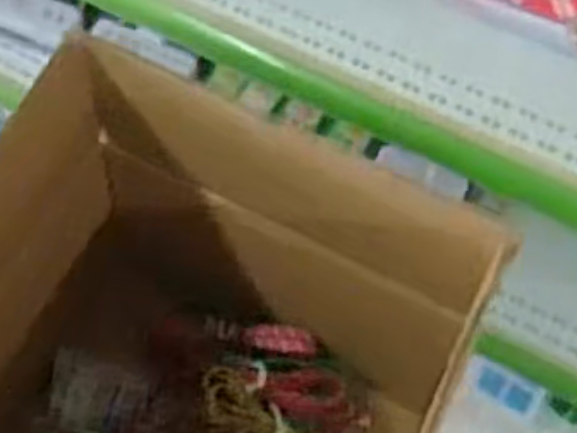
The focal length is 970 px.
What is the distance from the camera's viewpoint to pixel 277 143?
99.1 cm

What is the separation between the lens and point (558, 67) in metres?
0.91

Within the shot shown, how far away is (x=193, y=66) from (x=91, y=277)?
11.32 inches

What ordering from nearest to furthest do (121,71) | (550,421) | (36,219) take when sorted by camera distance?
(121,71)
(36,219)
(550,421)

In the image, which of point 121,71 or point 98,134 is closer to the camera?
point 121,71

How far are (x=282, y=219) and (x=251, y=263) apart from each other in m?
0.07

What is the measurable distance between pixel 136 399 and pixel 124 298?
11.6 centimetres

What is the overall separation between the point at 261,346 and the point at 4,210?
1.200 feet

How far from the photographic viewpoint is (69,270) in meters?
1.10

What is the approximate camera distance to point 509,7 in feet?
2.86

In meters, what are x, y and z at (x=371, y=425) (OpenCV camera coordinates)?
(0.091, 0.230, 1.104)

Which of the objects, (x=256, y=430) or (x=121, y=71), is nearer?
(x=121, y=71)

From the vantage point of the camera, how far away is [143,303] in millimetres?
1130

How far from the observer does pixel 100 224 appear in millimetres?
1105

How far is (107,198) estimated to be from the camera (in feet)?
3.55

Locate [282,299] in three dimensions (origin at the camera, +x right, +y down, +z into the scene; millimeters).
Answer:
(-7, 91, 1074)

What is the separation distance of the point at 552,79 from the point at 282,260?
334mm

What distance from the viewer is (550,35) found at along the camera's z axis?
2.872ft

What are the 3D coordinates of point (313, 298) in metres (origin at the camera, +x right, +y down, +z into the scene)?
(0.026, 0.087, 1.056)

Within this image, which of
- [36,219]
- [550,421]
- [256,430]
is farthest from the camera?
[550,421]

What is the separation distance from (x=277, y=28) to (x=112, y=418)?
0.50 metres

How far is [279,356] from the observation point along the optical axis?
3.657 feet

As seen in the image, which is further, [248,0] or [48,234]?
[48,234]
